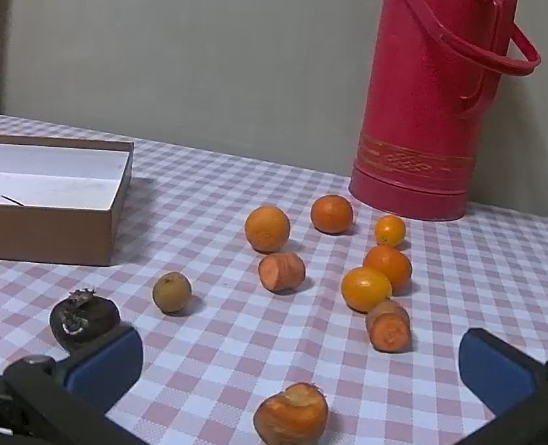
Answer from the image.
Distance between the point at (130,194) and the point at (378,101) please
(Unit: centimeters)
About 30.5 centimeters.
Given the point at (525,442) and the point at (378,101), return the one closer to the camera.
The point at (525,442).
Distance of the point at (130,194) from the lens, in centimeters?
About 51.6 centimeters.
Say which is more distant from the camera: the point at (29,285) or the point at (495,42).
The point at (495,42).
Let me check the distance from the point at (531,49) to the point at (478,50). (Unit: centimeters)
About 12.8 centimeters.
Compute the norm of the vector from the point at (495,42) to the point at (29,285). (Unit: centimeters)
About 48.9 centimeters.
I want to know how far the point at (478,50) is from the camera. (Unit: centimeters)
About 43.4 centimeters.
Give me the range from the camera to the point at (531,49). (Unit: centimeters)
About 49.9 centimeters.
